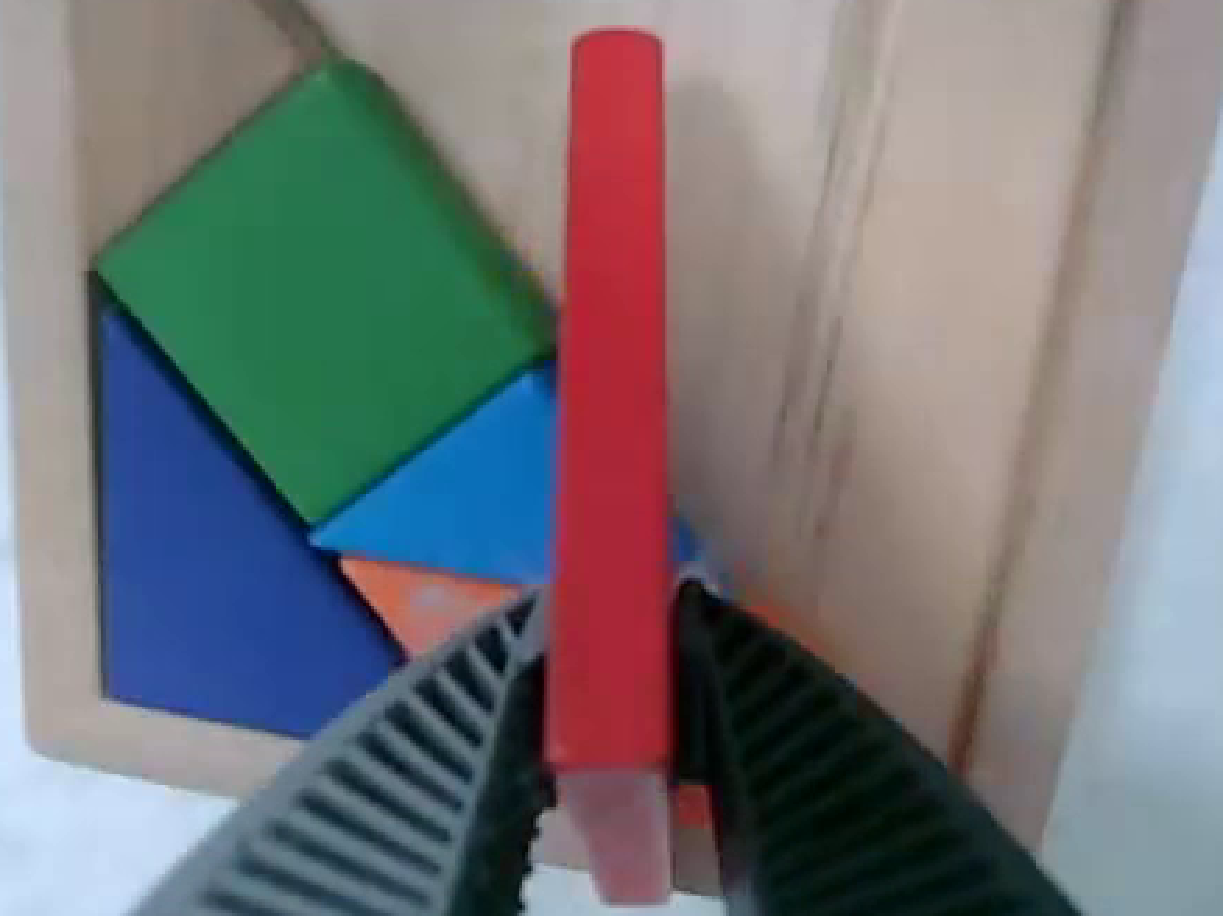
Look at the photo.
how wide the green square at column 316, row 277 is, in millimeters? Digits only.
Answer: 36
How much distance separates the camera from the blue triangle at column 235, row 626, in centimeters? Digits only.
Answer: 14.7
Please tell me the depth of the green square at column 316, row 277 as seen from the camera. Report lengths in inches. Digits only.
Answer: 5.2
